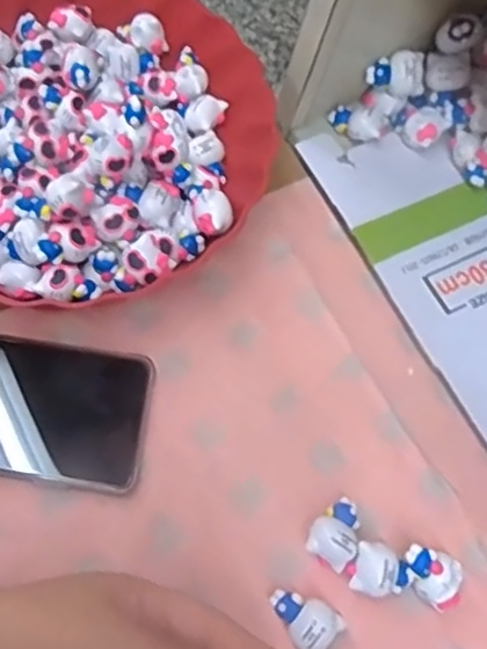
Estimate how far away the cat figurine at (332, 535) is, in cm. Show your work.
Edges: (341, 496), (341, 574)
Actual size: about 4.0 cm
Apparent size = 574 - 496 = 78 px
Focal length: about 690 px
Depth = focal length * actual size / apparent size = 690 * 4.0 / 78 = 35.4 cm
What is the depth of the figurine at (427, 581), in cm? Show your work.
Edges: (402, 557), (459, 593)
Actual size: about 3.5 cm
Apparent size = sqrt((459 - 402)^2 + (593 - 557)^2) = 67 px
Depth = focal length * actual size / apparent size = 690 * 3.5 / 67 = 36.0 cm
